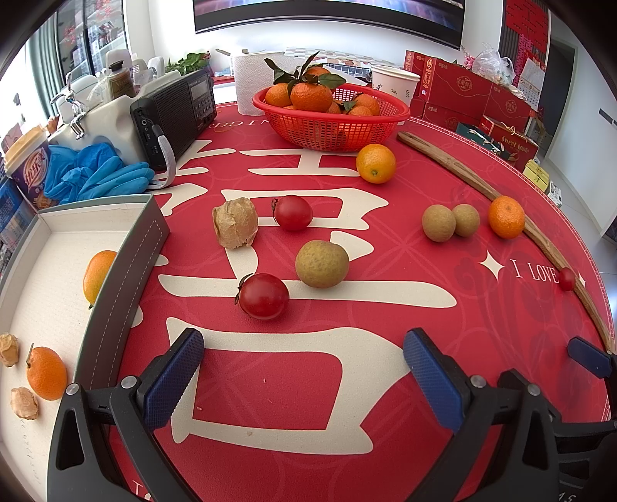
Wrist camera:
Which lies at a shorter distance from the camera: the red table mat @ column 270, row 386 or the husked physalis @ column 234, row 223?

red table mat

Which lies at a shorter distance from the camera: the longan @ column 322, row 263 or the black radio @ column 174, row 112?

longan

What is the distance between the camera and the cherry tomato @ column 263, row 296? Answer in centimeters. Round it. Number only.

11

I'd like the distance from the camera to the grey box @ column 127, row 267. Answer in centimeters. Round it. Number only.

11

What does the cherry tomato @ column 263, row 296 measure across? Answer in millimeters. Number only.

24

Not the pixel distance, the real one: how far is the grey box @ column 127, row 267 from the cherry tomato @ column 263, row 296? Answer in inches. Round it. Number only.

3

